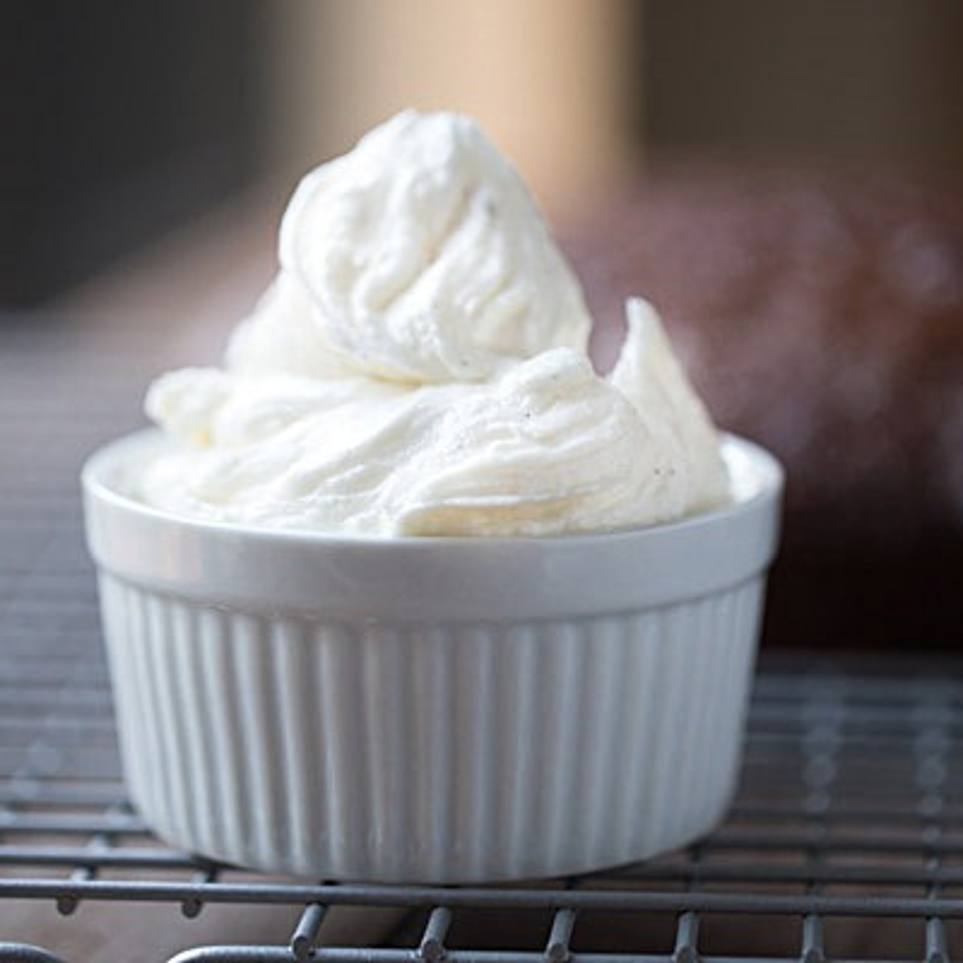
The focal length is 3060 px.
(1) Looking at the swirl of frosting, how wide is it in millimetres?
Solution: 69
(2) Tell me the distance between the white ramekin @ 429,687 and the swirl of frosting @ 432,369. Give it in millimetres.
Solution: 41
(3) wondering how long the white ramekin is
Give it in millimetres.
Solution: 81
